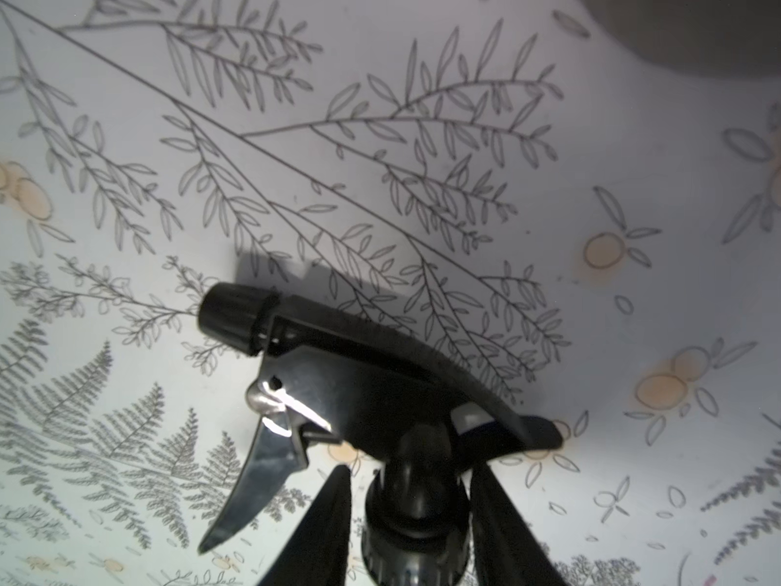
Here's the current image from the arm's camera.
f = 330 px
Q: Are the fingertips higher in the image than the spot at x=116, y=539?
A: yes
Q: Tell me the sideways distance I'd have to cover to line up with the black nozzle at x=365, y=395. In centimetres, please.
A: left by 1.1
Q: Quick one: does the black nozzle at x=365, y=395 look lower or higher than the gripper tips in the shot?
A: higher
